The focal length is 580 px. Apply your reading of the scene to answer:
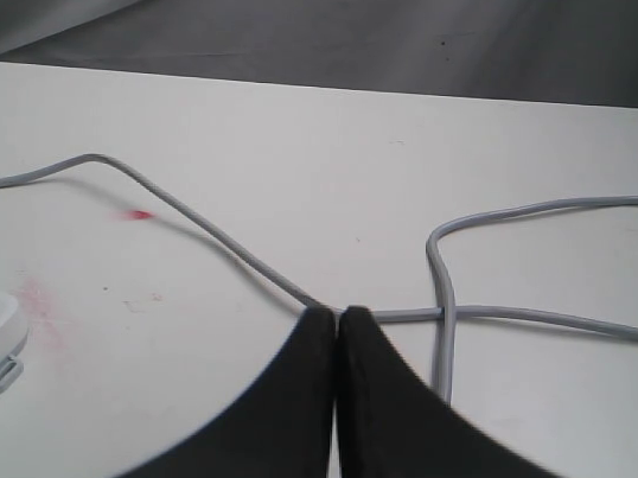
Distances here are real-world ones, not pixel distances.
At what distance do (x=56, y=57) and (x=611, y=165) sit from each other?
3.673ft

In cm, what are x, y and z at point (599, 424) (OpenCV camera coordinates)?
(14.7, 9.7, 31.2)

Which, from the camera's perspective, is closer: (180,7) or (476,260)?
(476,260)

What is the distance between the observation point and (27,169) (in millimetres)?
499

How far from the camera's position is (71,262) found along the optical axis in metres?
0.40

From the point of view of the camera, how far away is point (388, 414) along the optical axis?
7.7 cm

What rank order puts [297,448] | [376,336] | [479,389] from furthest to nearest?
[479,389] → [376,336] → [297,448]

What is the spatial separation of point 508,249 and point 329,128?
0.761 feet

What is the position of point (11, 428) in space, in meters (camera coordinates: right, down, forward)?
(-0.153, 0.094, 0.300)

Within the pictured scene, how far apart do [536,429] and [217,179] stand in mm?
312

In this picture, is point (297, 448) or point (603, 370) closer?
point (297, 448)

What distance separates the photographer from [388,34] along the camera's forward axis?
1.21 m

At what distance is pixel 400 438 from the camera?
7.0 centimetres

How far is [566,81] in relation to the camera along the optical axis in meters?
1.20

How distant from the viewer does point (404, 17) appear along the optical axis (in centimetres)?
118.6

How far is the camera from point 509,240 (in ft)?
1.44

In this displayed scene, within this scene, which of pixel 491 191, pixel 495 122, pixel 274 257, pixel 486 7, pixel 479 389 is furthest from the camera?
pixel 486 7

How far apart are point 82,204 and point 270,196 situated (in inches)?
5.73

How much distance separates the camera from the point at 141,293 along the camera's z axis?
0.38 metres

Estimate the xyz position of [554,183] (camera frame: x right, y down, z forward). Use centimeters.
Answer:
(20.5, -4.9, 50.7)

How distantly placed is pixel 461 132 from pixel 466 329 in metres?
0.28

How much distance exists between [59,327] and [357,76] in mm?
1023

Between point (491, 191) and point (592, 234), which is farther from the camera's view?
point (491, 191)
